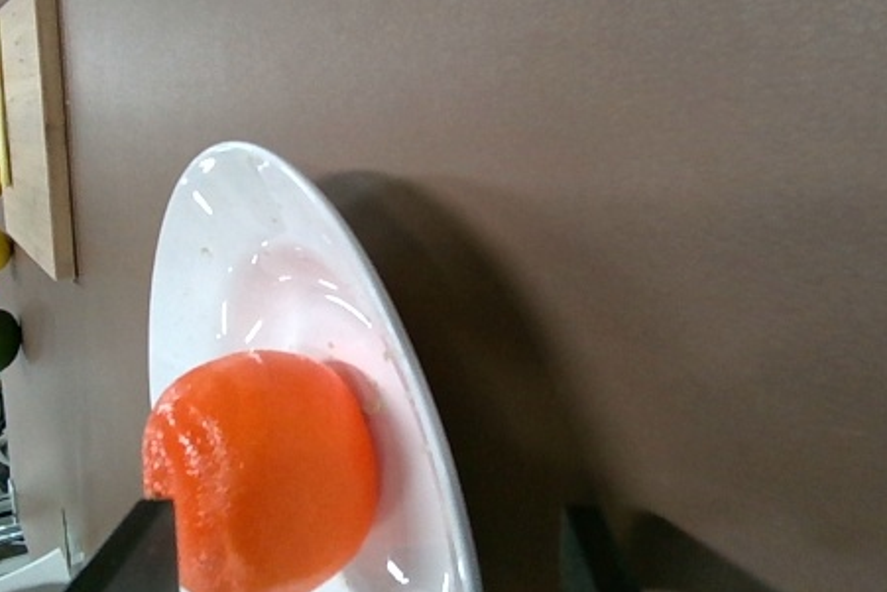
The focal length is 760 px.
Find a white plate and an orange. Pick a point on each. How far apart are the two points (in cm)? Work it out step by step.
White plate: at (258, 268), depth ≈ 26.1 cm
Orange: at (258, 451), depth ≈ 19.9 cm
Offset in the image plane ≈ 4.9 cm
Depth offset = 26.1 - 19.9 = 6.2 cm
Total distance = √(offset in the image plane² + depth offset²) = √(4.9² + 6.2²) = 7.9 cm
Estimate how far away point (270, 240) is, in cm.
24.4
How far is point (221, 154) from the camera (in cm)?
22.1
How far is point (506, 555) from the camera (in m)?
0.190
